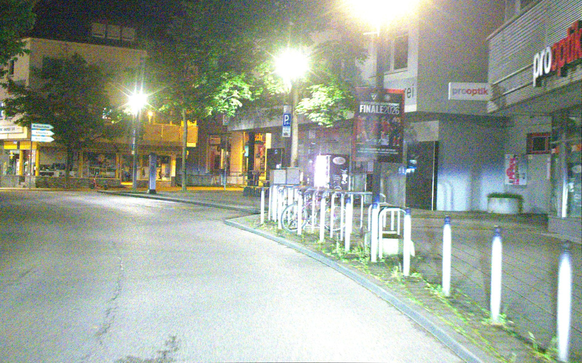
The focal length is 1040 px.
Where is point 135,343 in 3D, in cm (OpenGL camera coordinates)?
(-135, -145, -915)

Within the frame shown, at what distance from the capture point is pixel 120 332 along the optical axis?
32.3ft

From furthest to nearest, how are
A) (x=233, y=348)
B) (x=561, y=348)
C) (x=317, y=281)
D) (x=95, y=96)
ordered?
(x=95, y=96), (x=317, y=281), (x=233, y=348), (x=561, y=348)

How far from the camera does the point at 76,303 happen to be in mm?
11627

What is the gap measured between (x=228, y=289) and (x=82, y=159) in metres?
63.0

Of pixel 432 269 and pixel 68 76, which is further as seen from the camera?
pixel 68 76

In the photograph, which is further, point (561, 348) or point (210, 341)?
point (210, 341)

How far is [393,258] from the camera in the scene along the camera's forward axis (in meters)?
16.3

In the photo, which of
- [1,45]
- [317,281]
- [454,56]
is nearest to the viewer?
[317,281]

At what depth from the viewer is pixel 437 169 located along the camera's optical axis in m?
35.0

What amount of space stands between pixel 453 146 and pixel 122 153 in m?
45.4

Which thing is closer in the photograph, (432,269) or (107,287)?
(107,287)

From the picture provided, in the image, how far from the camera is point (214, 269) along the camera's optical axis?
15.7 meters

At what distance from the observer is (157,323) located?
33.9 feet

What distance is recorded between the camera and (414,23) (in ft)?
115

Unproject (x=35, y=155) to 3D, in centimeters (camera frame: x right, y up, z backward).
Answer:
(-1831, 160, -7498)

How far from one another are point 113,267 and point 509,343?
8.28 m

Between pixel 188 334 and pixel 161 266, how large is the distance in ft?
21.0

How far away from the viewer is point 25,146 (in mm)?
71518

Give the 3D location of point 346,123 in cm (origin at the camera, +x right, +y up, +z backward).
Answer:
(223, 209, -4026)

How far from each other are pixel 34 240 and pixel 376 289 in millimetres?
9792

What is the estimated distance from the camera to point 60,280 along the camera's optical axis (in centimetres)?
1379

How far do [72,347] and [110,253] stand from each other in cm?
929
